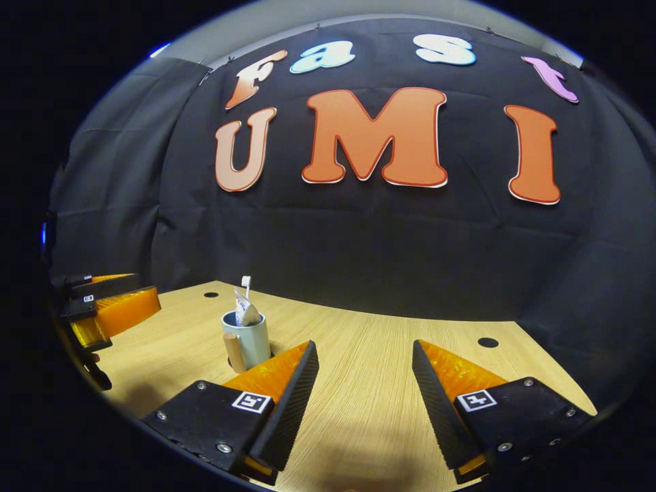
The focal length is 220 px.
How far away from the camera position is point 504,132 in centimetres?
30.7

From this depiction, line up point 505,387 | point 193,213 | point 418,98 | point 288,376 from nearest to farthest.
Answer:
point 505,387, point 288,376, point 418,98, point 193,213

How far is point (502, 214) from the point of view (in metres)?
0.360

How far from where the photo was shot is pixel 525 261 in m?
0.353

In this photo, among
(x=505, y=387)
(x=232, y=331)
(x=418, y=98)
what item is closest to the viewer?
(x=505, y=387)

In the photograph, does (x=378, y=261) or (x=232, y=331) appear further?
(x=378, y=261)

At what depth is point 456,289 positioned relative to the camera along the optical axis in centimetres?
44.2

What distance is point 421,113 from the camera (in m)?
0.377

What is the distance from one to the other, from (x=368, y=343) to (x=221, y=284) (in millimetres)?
649

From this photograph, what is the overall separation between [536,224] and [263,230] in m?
0.710

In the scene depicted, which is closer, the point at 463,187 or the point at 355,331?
the point at 463,187

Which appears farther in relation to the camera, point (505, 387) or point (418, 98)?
point (418, 98)

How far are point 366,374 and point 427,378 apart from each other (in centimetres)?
33.6

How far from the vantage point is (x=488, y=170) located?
0.351 meters

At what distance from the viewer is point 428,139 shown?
38.8cm

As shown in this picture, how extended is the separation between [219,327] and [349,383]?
374 millimetres

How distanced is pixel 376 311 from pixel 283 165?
1.651ft

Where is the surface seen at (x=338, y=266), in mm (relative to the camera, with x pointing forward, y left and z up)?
(547, -26, -57)

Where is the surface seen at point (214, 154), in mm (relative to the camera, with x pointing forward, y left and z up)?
(632, 408, 357)

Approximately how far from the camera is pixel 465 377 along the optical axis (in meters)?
0.074

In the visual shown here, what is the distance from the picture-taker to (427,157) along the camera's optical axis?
400mm

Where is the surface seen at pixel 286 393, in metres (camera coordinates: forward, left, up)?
(0.078, 0.023, -0.076)

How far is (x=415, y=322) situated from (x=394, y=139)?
0.528 m
